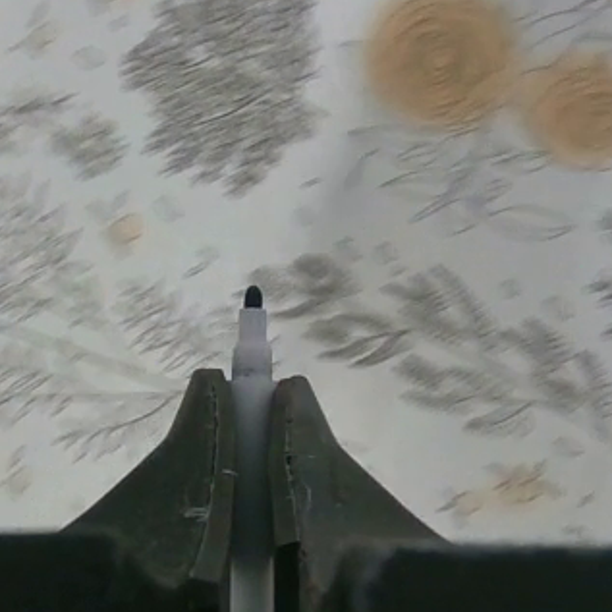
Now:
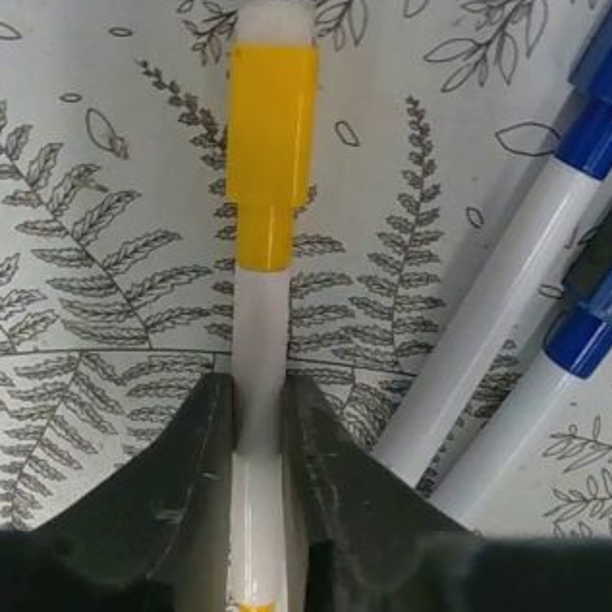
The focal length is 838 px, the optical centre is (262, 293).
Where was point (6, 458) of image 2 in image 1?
out of view
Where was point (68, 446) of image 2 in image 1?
out of view
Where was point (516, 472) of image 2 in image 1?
out of view
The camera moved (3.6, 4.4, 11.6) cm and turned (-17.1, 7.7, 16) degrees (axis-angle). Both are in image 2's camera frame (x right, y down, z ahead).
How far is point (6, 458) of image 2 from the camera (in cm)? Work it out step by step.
In image 1: out of view, so can't triangulate
Depth by eye ≈ 15.9 cm
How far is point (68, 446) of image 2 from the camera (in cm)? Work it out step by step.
In image 1: out of view, so can't triangulate
Depth by eye ≈ 15.8 cm
